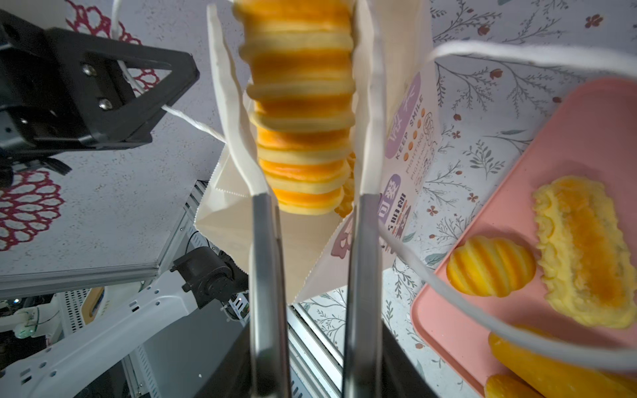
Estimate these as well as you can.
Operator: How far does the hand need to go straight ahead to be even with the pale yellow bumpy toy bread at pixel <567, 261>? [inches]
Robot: About 4.4 inches
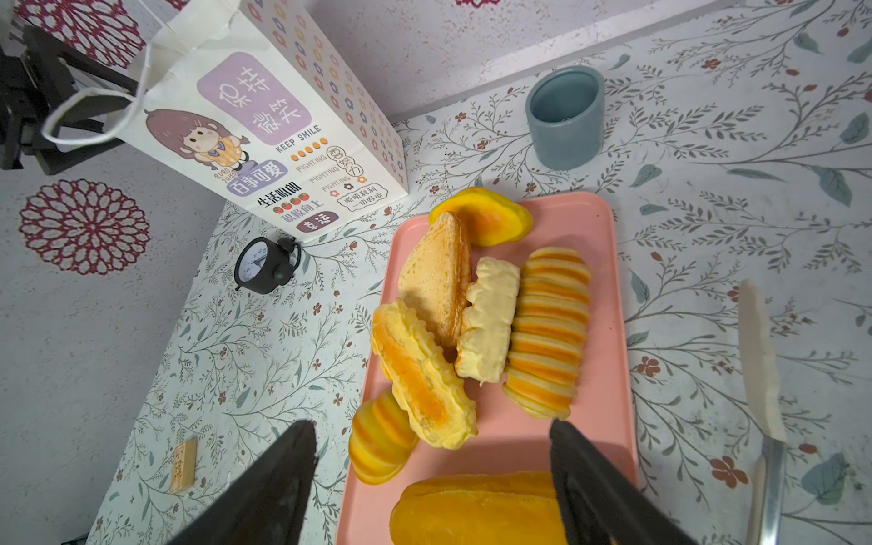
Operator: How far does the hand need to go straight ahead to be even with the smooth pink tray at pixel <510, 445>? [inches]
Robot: About 4.6 inches
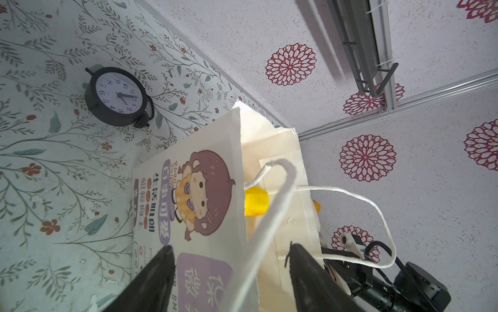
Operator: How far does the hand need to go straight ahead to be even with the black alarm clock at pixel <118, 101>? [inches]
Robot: About 9.8 inches
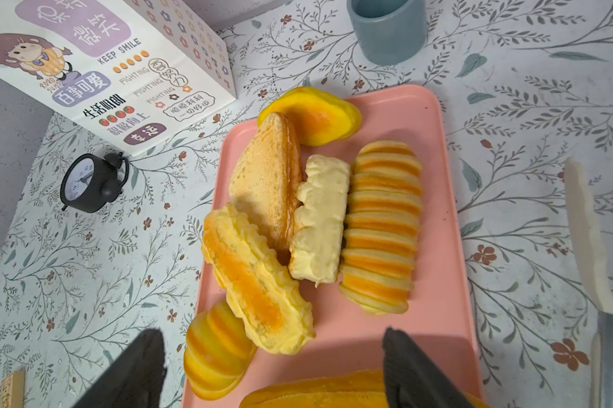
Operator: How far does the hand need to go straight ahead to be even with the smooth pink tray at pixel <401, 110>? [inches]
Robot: About 10.9 inches
